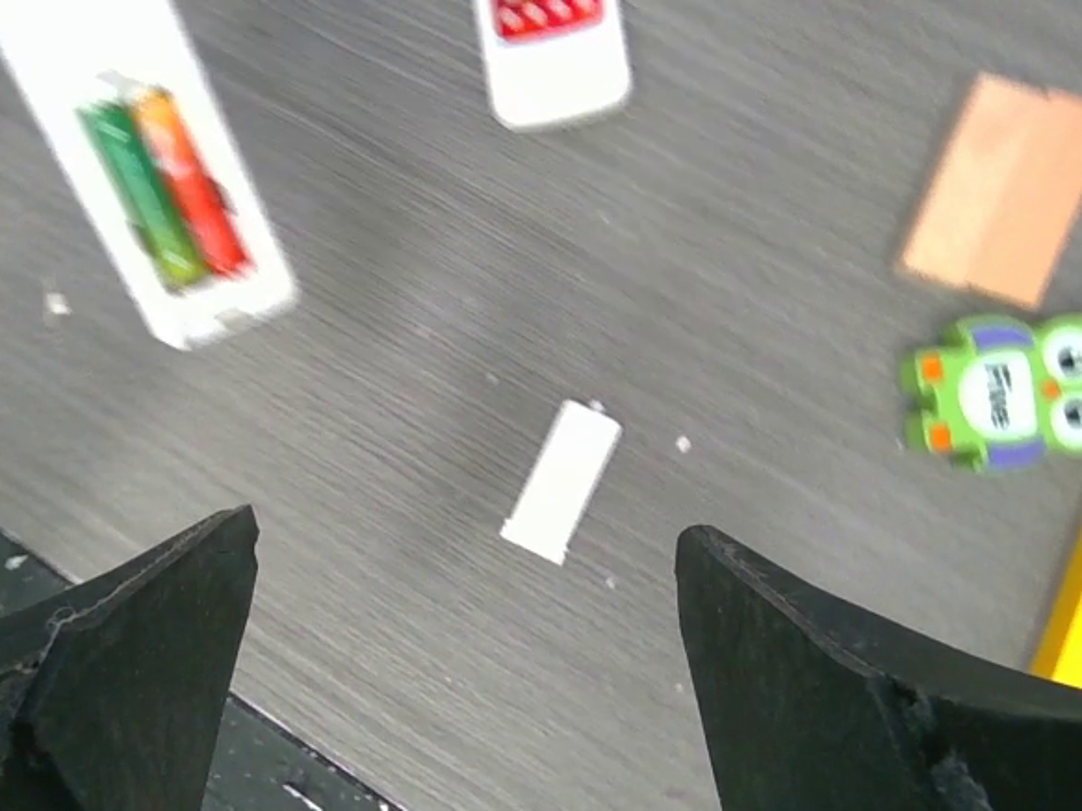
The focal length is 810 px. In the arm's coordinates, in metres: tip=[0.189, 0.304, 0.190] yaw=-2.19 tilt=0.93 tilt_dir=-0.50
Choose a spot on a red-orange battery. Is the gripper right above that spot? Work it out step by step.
Red-orange battery: pixel (197, 193)
Spot straight below the gripper: (539, 505)
Error right in the image ≈ -0.067 m
Error up in the image ≈ 0.076 m
Image right, in the arm's axes = (cos(yaw), sin(yaw)) = (cos(-2.19), sin(-2.19)) = (-0.580, -0.814)
Image up, in the arm's axes = (-sin(yaw), cos(yaw)) = (0.814, -0.580)
Move = error right * image right + error up * image up = -0.067 * (-0.580, -0.814) + 0.076 * (0.814, -0.580) = (0.101, 0.010) m
New position = tip + move = (0.189, 0.304) + (0.101, 0.010) = (0.290, 0.314) m
Distance to move = sqrt(0.101^2 + 0.010^2) = 0.101 m
Lined up (within 0.02 m)? 0.101 >= 0.02, so no
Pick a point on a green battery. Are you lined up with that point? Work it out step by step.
Green battery: pixel (158, 223)
Spot straight below the gripper: (539, 505)
Error right in the image ≈ -0.076 m
Error up in the image ≈ 0.069 m
Image right, in the arm's axes = (cos(yaw), sin(yaw)) = (cos(-2.19), sin(-2.19)) = (-0.580, -0.814)
Image up, in the arm's axes = (-sin(yaw), cos(yaw)) = (0.814, -0.580)
Move = error right * image right + error up * image up = -0.076 * (-0.580, -0.814) + 0.069 * (0.814, -0.580) = (0.100, 0.022) m
New position = tip + move = (0.189, 0.304) + (0.100, 0.022) = (0.289, 0.326) m
Distance to move = sqrt(0.100^2 + 0.022^2) = 0.102 m
Lined up (within 0.02 m)? 0.102 >= 0.02, so no
